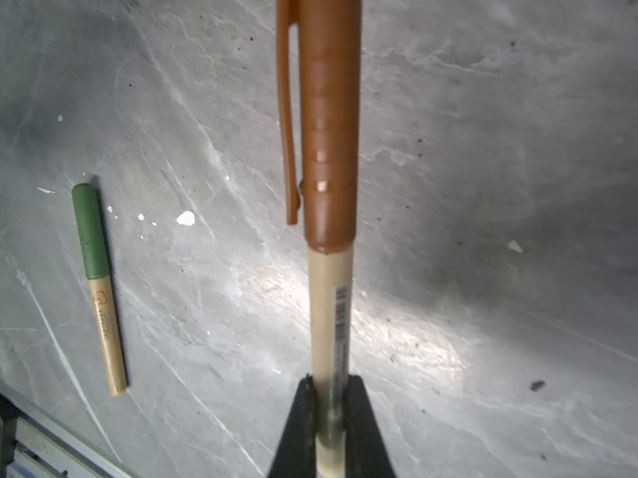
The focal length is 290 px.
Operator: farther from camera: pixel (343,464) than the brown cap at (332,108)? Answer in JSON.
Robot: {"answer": true}
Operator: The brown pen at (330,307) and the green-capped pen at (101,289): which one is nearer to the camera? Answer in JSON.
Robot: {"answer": "brown pen"}
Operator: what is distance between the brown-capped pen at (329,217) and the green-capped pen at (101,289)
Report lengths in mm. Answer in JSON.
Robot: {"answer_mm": 202}
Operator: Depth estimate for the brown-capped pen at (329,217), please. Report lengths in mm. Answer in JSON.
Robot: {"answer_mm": 65}
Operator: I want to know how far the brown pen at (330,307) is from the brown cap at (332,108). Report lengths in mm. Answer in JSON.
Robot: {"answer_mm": 44}
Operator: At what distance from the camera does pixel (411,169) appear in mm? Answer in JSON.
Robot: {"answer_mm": 136}
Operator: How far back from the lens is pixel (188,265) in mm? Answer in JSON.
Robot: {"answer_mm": 187}
